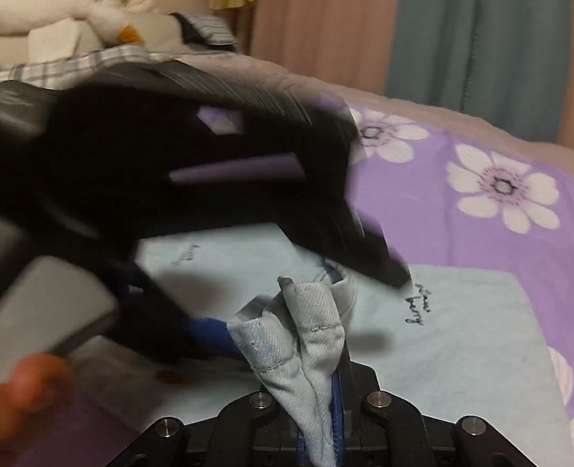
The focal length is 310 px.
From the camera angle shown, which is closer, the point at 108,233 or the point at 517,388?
the point at 108,233

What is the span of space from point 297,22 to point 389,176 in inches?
53.41

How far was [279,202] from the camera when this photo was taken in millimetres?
96

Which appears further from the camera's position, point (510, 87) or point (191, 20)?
point (191, 20)

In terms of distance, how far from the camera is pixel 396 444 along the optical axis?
0.183 ft

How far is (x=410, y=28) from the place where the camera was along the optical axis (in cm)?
109.5

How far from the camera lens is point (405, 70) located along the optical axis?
1.199 m

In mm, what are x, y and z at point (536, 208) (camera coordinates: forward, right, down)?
(402, 427, -56)

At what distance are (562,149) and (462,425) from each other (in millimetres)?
1386

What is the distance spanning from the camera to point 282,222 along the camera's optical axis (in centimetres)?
10.0

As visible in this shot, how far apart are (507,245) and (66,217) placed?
42.3 centimetres

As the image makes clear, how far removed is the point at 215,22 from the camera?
4.237 feet

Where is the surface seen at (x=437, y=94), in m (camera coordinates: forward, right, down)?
(1.165, 0.652, -0.645)

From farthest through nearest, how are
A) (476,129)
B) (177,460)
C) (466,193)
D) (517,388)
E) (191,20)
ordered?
1. (191,20)
2. (476,129)
3. (466,193)
4. (517,388)
5. (177,460)

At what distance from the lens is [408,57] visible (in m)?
1.167

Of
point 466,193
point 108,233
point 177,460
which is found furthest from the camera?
point 466,193

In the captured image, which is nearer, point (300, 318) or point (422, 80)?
point (300, 318)

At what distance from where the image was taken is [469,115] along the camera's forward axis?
1.092 m

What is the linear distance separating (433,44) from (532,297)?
4.242ft

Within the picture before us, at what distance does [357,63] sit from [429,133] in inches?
38.31

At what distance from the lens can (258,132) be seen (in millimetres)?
77

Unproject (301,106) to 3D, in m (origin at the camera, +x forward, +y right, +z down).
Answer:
(0.079, 0.003, -0.035)

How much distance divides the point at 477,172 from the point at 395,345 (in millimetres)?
477
